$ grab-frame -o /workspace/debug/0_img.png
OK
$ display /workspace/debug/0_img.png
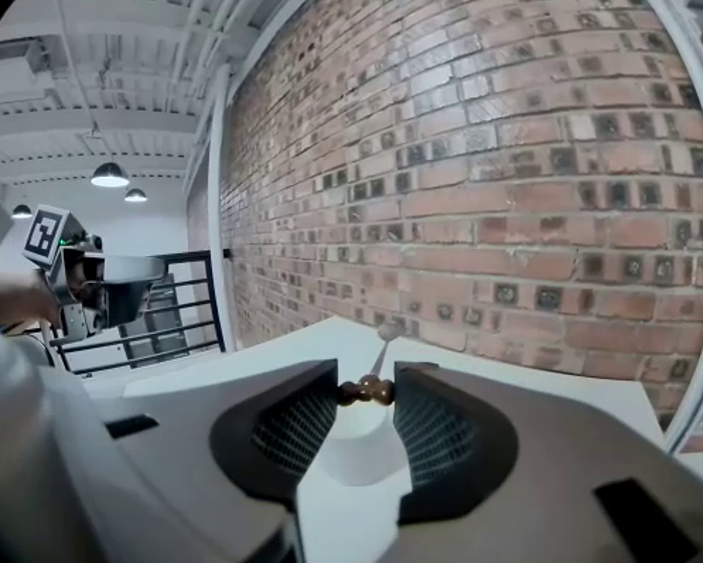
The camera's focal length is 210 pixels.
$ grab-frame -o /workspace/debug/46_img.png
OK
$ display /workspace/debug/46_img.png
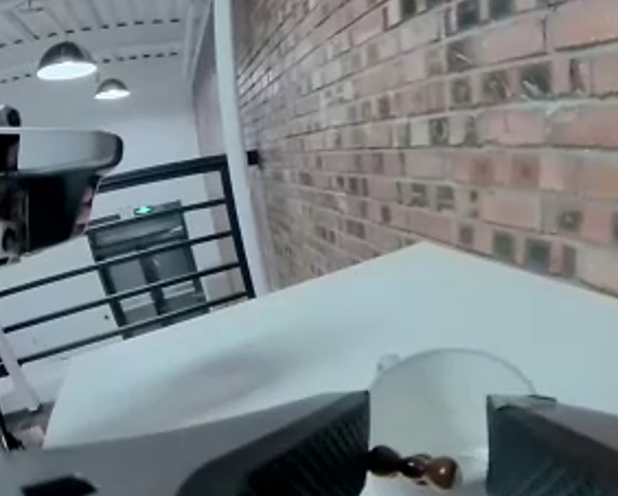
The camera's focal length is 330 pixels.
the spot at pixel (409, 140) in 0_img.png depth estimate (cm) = 44.8
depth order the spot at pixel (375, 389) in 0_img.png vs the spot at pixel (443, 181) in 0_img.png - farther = spot at pixel (443, 181) in 0_img.png
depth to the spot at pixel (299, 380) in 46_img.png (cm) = 32.2
